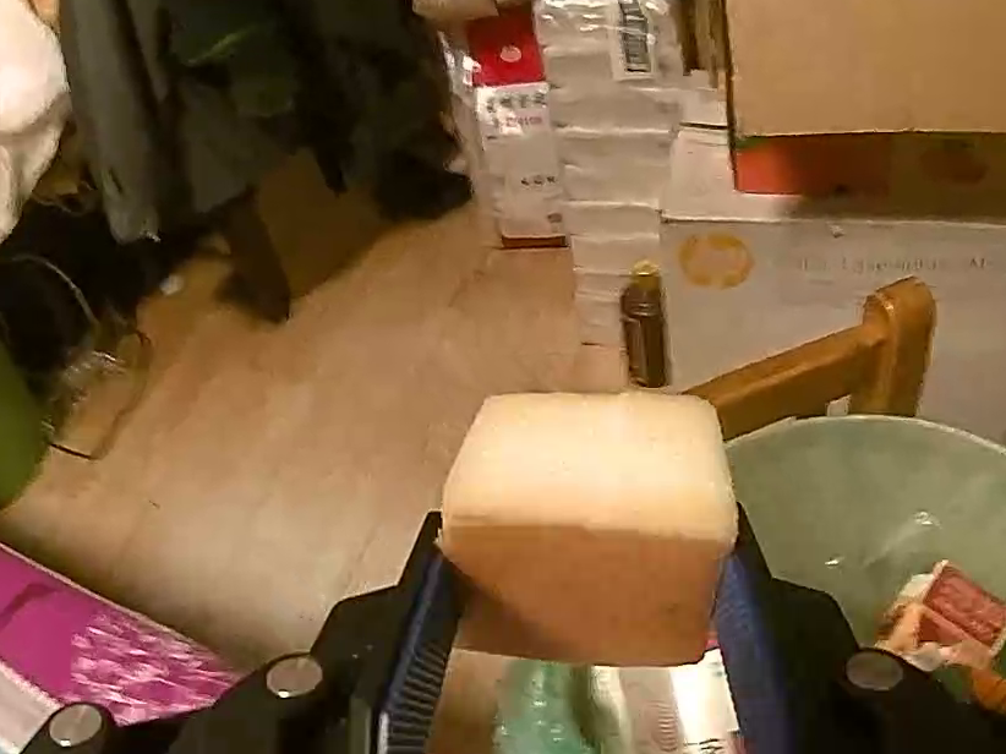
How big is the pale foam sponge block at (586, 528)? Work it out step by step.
Real size ≈ 4.3 cm
Opposite edges: (442, 528), (736, 528)
Size in pixels = 736 - 442 = 294 px
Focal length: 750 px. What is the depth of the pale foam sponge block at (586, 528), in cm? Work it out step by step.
Depth = focal length × real size / size in pixels = 750 × 4.3 / 294 = 11.0 cm
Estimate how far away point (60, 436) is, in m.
1.161
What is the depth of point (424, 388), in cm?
116.4
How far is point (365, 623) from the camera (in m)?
0.089
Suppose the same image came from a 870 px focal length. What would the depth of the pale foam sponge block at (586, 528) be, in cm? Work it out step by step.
Depth = focal length × real size / size in pixels = 870 × 4.3 / 294 = 12.7 cm
